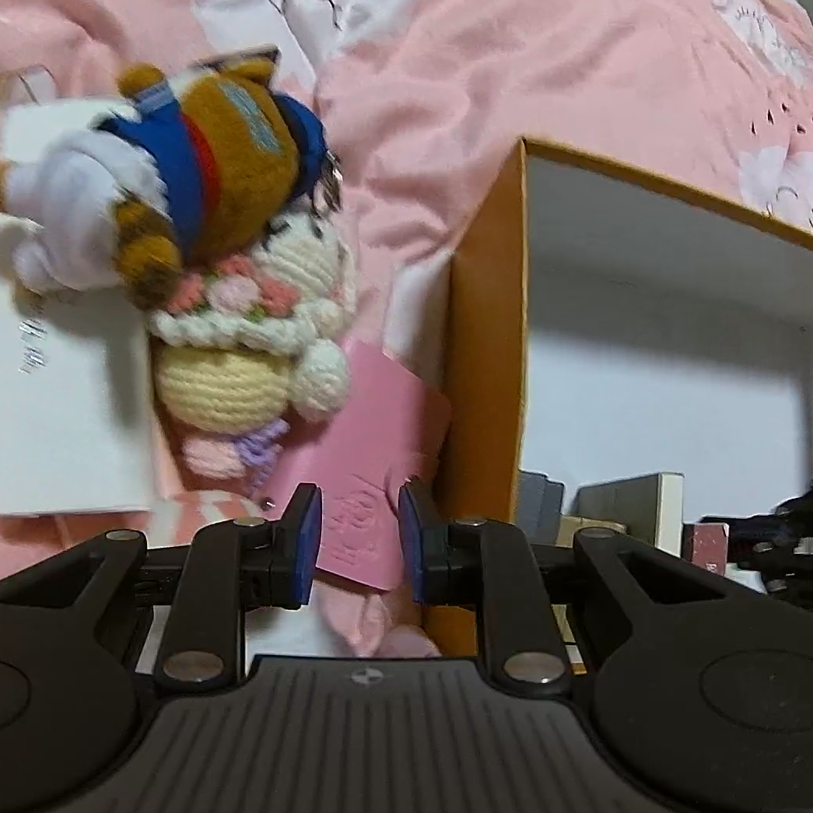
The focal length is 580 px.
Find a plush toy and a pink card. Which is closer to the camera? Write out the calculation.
Plush toy: pixel (152, 192), depth ≈ 14.8 cm
Pink card: pixel (386, 438), depth ≈ 26.6 cm
Depths: 14.8 < 26.6
Answer: plush toy
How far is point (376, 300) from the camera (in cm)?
29.0
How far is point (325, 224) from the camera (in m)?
0.246
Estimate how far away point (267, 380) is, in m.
0.205
